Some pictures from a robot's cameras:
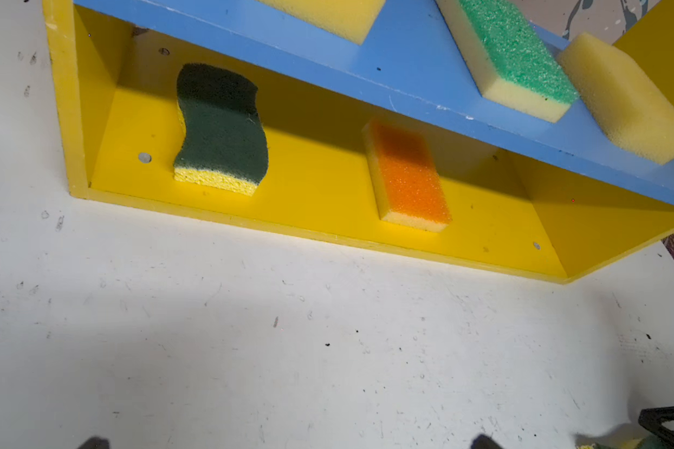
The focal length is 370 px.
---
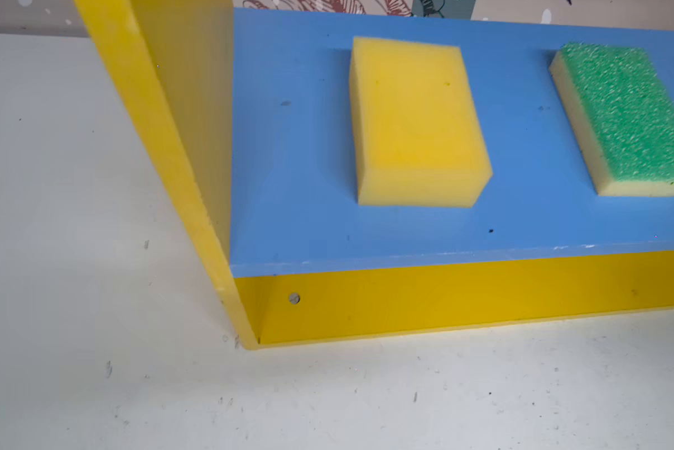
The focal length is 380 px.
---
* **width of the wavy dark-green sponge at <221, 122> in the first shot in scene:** 6.3 cm
